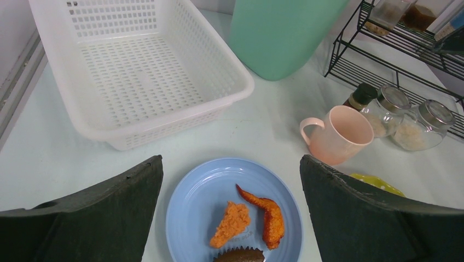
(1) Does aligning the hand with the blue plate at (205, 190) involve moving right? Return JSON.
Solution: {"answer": false}
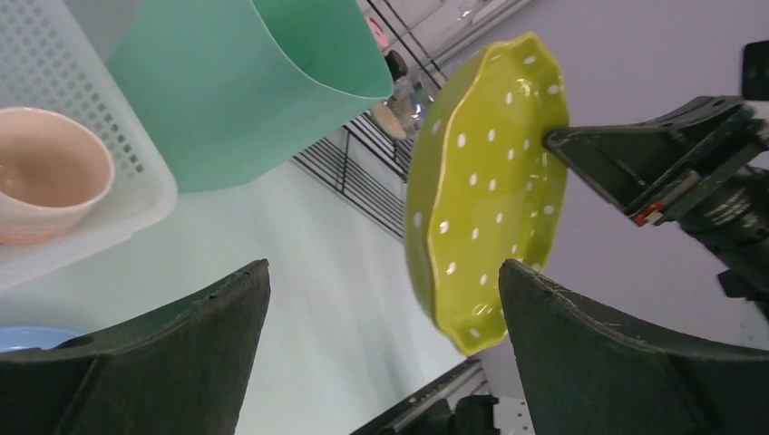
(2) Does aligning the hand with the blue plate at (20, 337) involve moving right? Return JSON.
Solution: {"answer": false}
